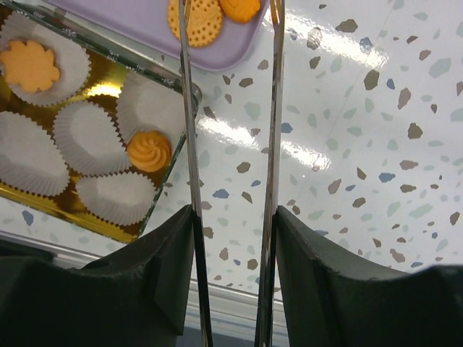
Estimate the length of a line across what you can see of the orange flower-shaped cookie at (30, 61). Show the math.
Real span ≈ 4.3 cm
Edges: (30, 40), (30, 92)
Span in the image = 92 − 40 = 52 px
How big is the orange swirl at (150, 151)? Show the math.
Real span ≈ 3.9 cm
Edges: (128, 154), (170, 149)
Span in the image = √((170 − 128)² + (154 − 149)²) = 42 px
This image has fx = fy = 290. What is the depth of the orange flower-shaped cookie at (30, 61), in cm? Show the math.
Distance = focal length × real span ÷ span in the image = 290 × 4.3 ÷ 52 = 24.0 cm
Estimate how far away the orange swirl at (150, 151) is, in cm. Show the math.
Distance = focal length × real span ÷ span in the image = 290 × 3.9 ÷ 42 = 26.9 cm
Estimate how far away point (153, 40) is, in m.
0.256
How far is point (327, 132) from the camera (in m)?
0.301
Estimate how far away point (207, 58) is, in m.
0.263
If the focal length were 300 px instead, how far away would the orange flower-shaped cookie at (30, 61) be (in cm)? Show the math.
Distance = focal length × real span ÷ span in the image = 300 × 4.3 ÷ 52 = 24.8 cm
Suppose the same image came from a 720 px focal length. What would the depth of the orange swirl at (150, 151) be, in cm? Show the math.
Distance = focal length × real span ÷ span in the image = 720 × 3.9 ÷ 42 = 66.9 cm
